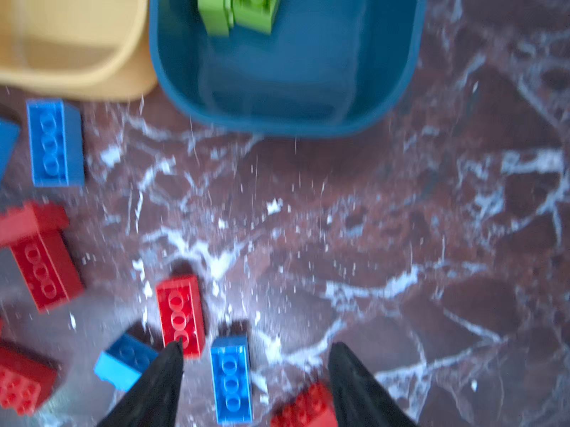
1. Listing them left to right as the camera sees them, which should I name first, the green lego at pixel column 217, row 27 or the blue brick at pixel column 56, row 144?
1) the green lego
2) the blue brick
2) the blue brick
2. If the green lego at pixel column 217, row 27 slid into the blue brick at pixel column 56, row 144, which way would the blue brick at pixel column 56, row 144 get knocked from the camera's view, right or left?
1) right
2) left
2) left
